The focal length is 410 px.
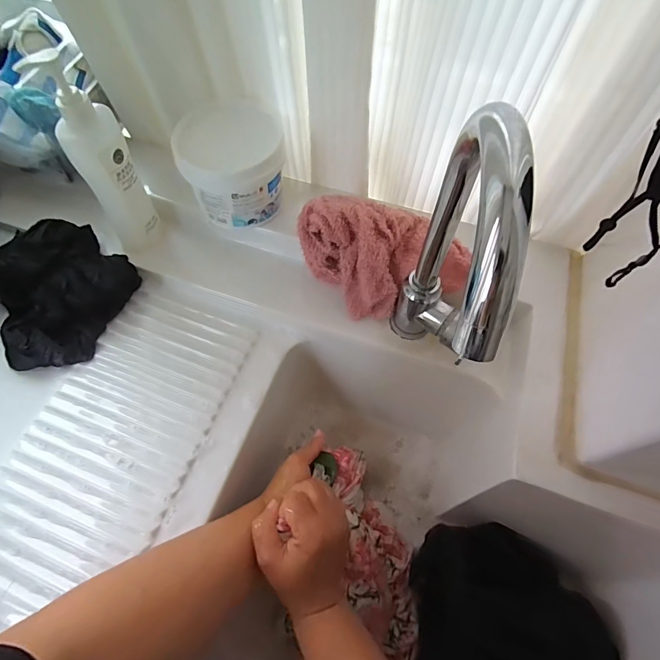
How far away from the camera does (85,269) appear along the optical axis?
483mm

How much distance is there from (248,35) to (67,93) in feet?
0.606

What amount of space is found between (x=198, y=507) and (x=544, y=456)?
1.116ft

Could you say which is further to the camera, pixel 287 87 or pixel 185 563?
pixel 287 87

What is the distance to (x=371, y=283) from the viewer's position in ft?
1.515

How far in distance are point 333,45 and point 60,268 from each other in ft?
1.300

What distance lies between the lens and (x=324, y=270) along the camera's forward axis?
49.7 centimetres

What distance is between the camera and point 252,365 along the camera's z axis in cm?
49.3

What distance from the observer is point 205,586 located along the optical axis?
34.3 cm

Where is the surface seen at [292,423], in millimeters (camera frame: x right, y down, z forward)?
(-55, 137, 605)

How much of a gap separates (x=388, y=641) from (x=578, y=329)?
414mm

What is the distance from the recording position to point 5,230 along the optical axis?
0.601 m

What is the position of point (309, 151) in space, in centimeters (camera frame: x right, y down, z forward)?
(-2.6, -22.5, 50.2)

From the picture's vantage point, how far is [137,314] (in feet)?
1.705

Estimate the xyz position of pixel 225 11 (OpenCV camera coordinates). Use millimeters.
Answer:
(-102, -313, 384)

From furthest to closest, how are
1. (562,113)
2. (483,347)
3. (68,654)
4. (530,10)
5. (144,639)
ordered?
(562,113) → (530,10) → (144,639) → (68,654) → (483,347)

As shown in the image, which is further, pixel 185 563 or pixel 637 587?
pixel 637 587

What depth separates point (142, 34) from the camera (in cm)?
42.8

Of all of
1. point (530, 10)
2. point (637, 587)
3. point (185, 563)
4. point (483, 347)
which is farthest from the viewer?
point (637, 587)

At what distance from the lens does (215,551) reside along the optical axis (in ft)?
1.173

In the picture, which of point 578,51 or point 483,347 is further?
point 578,51

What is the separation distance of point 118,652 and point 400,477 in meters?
0.383

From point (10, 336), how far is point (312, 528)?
1.335 ft
